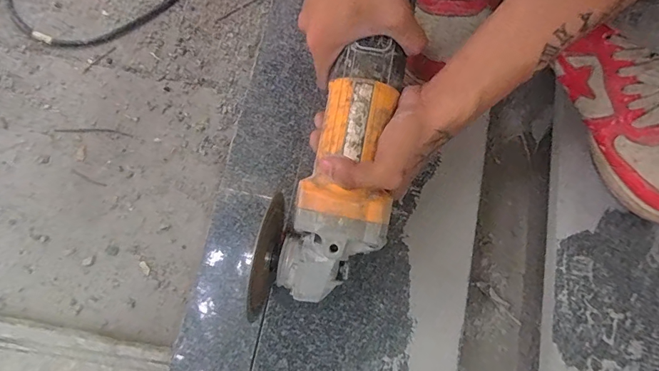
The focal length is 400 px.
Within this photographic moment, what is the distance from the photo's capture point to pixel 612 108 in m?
0.355

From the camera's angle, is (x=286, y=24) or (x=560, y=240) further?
(x=286, y=24)

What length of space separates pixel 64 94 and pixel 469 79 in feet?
1.395

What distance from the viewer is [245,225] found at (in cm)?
37.4

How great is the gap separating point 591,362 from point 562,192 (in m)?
0.153

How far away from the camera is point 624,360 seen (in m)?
0.358

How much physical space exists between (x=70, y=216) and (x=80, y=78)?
157 millimetres

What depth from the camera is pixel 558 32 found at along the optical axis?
0.264 metres

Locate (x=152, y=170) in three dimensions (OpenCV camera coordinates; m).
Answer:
(-0.190, -0.016, 0.435)

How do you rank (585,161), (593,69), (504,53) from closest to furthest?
(504,53) → (593,69) → (585,161)

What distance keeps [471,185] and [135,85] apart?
37.7cm

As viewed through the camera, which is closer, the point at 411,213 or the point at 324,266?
the point at 324,266

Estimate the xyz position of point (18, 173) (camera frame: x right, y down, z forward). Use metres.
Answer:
(-0.329, -0.013, 0.428)

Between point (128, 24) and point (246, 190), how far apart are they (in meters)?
0.258

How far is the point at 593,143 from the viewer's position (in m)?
0.379

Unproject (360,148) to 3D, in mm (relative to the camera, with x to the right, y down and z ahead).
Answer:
(23, -28, 299)

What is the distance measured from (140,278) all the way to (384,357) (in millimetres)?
253

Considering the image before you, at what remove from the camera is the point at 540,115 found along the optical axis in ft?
1.482

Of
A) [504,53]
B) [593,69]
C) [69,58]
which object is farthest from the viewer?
[69,58]

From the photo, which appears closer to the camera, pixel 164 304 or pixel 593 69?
pixel 593 69

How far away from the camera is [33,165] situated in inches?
16.91

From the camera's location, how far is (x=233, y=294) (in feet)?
1.182

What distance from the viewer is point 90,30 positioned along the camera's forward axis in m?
0.462
